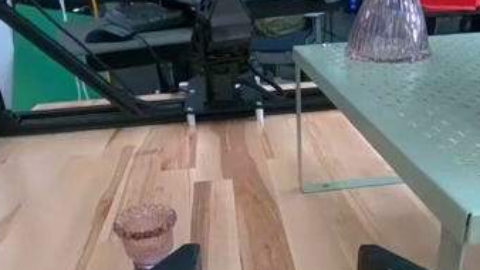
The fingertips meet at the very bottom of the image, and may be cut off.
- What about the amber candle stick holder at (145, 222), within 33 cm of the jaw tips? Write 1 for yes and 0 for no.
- 1
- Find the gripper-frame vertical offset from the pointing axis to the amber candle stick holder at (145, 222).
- down by 6.4 cm
